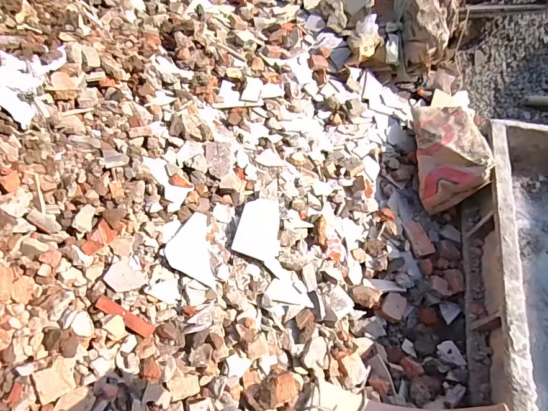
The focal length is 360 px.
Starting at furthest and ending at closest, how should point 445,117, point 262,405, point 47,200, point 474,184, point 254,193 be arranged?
1. point 445,117
2. point 474,184
3. point 254,193
4. point 262,405
5. point 47,200

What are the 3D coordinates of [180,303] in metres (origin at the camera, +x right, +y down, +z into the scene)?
(-0.326, 0.337, 1.216)

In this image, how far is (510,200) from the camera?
1719 millimetres

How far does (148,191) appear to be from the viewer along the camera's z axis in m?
1.286

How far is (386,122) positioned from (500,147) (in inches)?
24.07

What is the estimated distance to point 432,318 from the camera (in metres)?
1.840

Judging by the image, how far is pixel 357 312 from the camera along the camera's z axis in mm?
1690

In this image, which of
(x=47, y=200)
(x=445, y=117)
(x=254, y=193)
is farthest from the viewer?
(x=445, y=117)

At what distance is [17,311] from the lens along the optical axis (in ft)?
3.189

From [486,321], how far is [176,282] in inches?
53.07

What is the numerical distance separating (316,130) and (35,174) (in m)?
1.427

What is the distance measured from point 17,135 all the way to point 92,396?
843 mm

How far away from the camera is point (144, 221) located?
1213 mm

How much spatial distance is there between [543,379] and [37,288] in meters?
2.050

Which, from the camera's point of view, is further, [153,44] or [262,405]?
[153,44]

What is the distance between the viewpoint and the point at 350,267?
1.830 metres

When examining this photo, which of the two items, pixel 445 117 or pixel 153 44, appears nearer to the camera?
pixel 153 44

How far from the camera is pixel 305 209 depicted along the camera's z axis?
1720 millimetres

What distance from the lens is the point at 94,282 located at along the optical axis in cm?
111.5

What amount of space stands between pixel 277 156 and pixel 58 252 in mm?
1098

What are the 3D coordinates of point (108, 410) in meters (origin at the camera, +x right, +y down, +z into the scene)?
(-0.505, 0.622, 1.051)

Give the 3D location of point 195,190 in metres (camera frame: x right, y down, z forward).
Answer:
(-0.314, -0.058, 1.409)

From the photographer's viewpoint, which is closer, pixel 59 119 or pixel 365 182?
pixel 59 119
